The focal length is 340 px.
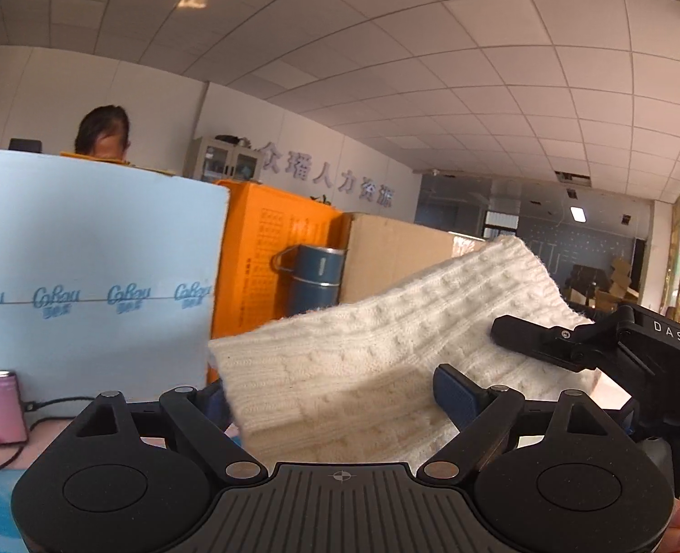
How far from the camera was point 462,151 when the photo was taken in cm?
434.3

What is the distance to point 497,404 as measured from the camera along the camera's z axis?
3.37 inches

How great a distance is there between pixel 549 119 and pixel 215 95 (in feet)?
12.01

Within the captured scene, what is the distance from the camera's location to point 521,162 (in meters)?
4.02

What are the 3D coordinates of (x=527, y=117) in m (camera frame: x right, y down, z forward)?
(1.866, -1.613, 2.734)

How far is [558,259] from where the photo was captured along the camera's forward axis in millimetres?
5569

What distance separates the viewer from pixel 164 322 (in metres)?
0.35

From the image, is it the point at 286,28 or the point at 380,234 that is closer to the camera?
the point at 380,234

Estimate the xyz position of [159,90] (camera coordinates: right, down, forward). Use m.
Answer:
(-2.020, -2.101, 2.978)

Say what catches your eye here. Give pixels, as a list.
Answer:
- folded cream knit sweater [387,362]

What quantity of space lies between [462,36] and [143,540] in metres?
2.69

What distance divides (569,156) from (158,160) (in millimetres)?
4731

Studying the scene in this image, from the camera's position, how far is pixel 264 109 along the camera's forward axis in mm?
3846

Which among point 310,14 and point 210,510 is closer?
point 210,510

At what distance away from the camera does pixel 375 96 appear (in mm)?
3296

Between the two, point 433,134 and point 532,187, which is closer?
point 433,134

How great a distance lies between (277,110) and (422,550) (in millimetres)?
4575

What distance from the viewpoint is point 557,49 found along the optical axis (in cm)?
156.2
